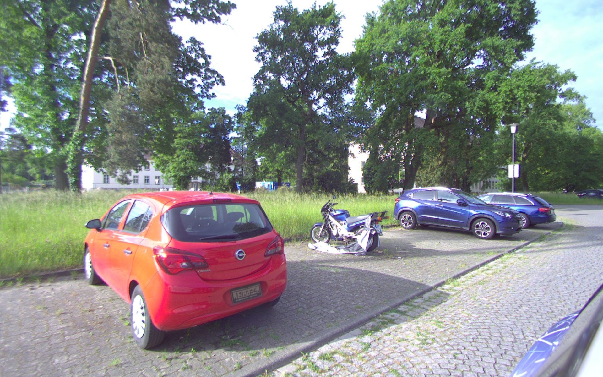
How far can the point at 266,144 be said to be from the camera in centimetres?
2908

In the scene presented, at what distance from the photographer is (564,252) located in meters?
7.69

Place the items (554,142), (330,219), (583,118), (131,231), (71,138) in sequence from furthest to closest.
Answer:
(583,118), (554,142), (71,138), (330,219), (131,231)

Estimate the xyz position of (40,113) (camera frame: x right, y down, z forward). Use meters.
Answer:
(-17.39, -4.62, 21.06)

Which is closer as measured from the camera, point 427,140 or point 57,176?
point 57,176

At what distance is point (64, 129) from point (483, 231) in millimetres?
26104

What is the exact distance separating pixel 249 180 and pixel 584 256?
45.1 m

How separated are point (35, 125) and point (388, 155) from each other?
99.1ft

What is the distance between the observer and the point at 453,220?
10.7m

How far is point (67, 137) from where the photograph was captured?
76.3 feet

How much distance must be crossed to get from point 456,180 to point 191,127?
41152mm

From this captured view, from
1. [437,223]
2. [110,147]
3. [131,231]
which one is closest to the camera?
[131,231]

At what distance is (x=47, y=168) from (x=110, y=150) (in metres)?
8.63

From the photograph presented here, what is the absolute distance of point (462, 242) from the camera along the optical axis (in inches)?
353

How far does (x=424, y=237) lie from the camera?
973 centimetres

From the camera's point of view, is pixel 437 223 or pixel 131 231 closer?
pixel 131 231

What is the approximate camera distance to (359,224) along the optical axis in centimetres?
767

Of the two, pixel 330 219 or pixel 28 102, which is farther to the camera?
pixel 28 102

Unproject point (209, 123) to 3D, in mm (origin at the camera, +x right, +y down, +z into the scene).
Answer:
(-14249, -9573, 50600)

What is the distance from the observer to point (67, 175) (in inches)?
825

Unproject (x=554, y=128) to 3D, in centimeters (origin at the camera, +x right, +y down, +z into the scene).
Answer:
(4187, -893, 5088)

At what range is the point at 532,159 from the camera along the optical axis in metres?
54.5

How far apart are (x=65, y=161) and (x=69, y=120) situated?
5.23 meters
